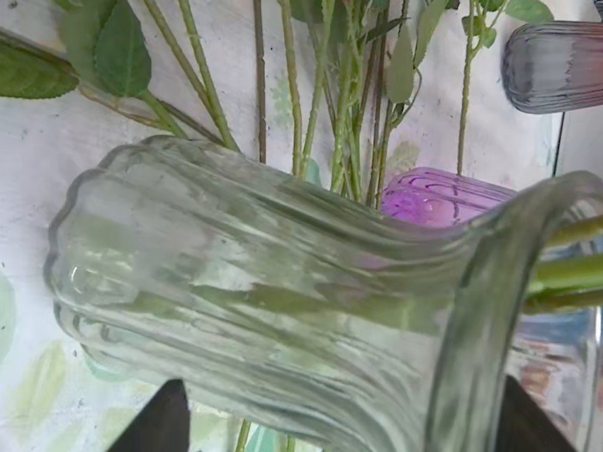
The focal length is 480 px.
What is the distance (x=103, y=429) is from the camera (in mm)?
265

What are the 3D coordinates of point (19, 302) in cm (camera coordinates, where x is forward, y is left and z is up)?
(22.8, 12.1, -2.8)

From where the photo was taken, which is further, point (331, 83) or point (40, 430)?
point (331, 83)

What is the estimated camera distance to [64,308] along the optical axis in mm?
233

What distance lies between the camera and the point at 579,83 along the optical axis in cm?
47.2

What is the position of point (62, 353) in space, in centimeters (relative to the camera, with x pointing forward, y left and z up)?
(24.5, 10.9, -5.2)

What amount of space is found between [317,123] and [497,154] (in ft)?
0.966

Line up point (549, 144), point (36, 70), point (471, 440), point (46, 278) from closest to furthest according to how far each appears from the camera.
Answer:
point (471, 440) → point (36, 70) → point (46, 278) → point (549, 144)

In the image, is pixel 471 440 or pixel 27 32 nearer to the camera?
pixel 471 440

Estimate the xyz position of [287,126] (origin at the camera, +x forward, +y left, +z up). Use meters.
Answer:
(0.313, 0.009, 0.063)

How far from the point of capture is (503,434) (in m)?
0.088

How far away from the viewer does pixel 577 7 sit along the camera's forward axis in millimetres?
678

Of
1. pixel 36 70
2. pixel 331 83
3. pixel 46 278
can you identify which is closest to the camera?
pixel 36 70

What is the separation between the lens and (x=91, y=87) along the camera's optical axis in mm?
223

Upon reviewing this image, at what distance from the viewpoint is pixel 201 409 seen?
0.991 ft

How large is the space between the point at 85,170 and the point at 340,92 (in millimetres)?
158

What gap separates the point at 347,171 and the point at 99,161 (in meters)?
0.175

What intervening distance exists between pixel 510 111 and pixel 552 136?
5.76 inches

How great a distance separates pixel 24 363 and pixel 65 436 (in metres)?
0.041

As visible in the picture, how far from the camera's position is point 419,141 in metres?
0.423

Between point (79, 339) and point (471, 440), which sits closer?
point (471, 440)

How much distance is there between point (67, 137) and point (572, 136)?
2.180 feet

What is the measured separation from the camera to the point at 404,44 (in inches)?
11.87
